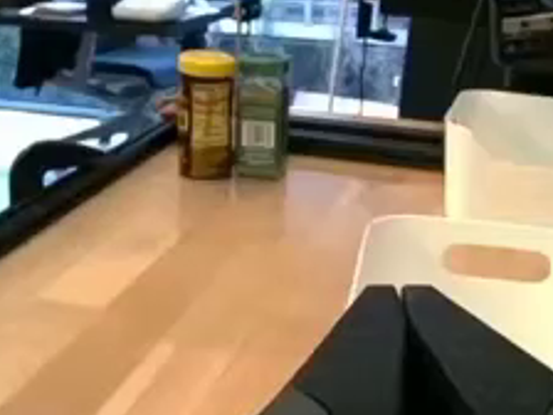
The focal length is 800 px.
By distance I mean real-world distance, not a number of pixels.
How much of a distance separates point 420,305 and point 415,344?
11 mm

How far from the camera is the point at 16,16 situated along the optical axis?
2.088 meters

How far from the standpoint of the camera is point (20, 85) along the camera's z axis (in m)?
3.151

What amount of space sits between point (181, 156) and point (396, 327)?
0.642m

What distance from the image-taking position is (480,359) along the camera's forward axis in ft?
0.262

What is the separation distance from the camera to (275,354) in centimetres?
45.1

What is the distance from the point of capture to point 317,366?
3.11 inches

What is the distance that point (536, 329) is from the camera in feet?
1.356

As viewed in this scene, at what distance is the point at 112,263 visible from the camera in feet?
1.820

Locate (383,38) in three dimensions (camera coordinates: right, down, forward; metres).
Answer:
(0.169, -0.265, 1.240)

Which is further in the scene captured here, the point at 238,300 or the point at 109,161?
the point at 109,161

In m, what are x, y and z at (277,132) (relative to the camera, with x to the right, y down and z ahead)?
(0.002, -0.068, 0.715)

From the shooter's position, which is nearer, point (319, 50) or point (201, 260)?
point (201, 260)

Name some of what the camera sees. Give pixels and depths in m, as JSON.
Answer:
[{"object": "tray", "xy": [514, 300], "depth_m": 0.420}]

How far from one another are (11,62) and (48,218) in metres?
3.215

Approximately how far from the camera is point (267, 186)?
0.701 m

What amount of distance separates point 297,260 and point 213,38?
6.248 feet
